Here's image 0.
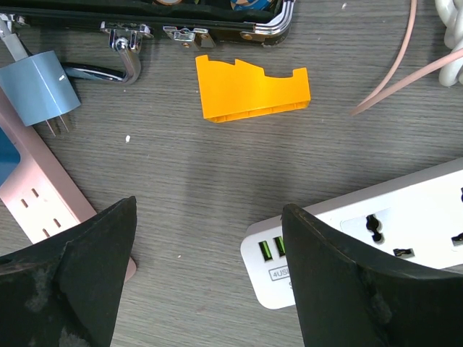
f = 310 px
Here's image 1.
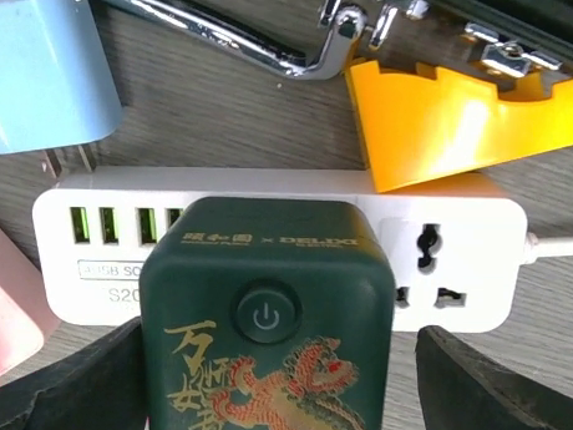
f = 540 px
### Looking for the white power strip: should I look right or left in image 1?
left

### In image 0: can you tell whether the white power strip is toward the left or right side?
right

